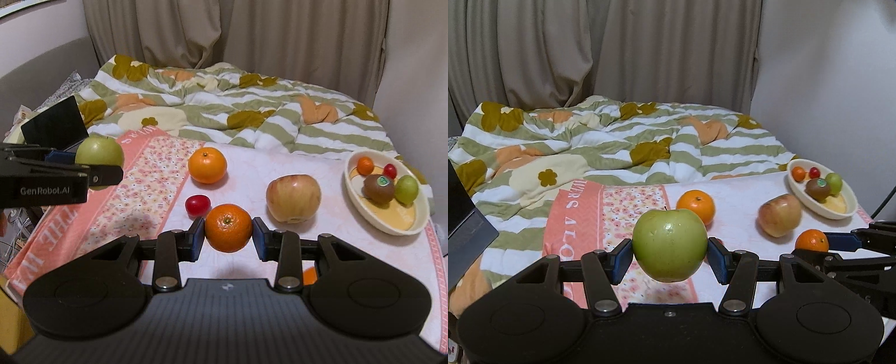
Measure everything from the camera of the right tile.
Between the spot at pixel (708, 7) and the green apple @ (669, 244), which is further from where the shot was taken? Use a full sentence. -> Between the spot at pixel (708, 7) and the green apple @ (669, 244), the one that lies farther from the camera is the spot at pixel (708, 7).
From the camera, how far is the spot at pixel (600, 71)? Use a full sentence. -> The distance from the camera to the spot at pixel (600, 71) is 117.8 cm.
Need depth of the spot at pixel (734, 109) from the camera. Use a full sentence. -> The z-distance from the camera to the spot at pixel (734, 109) is 156.9 cm.
Looking at this photo, what's the depth of the spot at pixel (579, 40)? Use a full sentence. -> The distance from the camera to the spot at pixel (579, 40) is 94.4 cm.
